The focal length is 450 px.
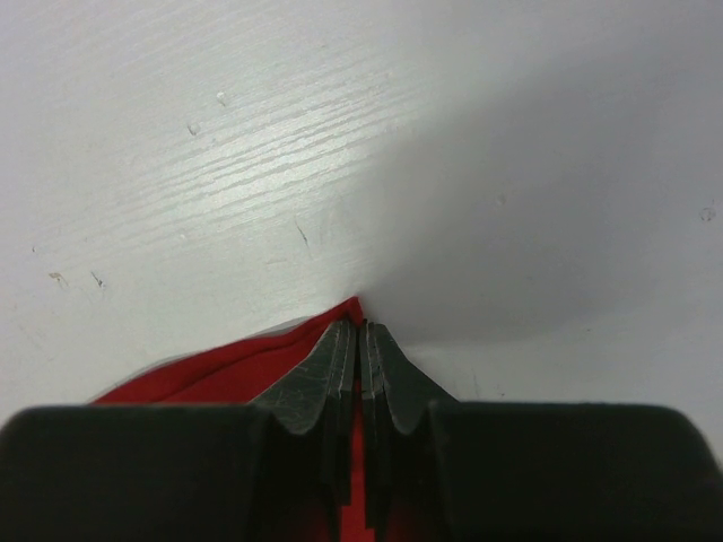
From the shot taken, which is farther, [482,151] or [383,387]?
[482,151]

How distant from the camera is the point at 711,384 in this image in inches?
5.56

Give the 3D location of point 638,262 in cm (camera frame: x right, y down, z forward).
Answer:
(8.2, -0.2, 12.9)

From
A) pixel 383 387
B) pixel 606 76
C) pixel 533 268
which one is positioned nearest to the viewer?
pixel 383 387

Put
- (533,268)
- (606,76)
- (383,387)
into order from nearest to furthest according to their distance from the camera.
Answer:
1. (383,387)
2. (606,76)
3. (533,268)

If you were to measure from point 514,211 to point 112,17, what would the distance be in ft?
0.413

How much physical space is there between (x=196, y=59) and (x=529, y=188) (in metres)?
0.101

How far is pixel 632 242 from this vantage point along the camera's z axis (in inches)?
5.02

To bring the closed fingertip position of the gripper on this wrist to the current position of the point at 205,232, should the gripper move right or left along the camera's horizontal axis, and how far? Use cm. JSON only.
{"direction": "left", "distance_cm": 4.7}

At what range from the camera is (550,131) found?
0.390 feet

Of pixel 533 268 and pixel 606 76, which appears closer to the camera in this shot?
pixel 606 76

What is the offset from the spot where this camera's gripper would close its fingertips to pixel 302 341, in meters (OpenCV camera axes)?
(-0.017, 0.006, 0.003)

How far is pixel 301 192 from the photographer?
0.135 m

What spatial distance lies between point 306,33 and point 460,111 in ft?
0.151

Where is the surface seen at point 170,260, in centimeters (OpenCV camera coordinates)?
(-6.4, -0.3, 15.0)

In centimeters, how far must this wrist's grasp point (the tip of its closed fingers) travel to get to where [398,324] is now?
1.6

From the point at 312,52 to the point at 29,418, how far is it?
11.2 cm

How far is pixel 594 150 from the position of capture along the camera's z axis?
4.70 inches

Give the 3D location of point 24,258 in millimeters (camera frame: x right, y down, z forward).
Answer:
(-120, -4, 158)

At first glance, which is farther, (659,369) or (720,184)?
(659,369)

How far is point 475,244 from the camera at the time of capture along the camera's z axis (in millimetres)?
134

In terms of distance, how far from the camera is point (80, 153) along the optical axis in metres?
0.139

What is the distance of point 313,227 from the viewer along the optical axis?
0.455 ft

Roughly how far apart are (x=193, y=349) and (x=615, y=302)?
0.143 meters

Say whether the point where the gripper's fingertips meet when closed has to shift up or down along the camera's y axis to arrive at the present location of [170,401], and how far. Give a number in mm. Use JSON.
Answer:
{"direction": "down", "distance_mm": 32}

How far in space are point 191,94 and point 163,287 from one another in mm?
66

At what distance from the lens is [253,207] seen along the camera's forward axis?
0.455 feet
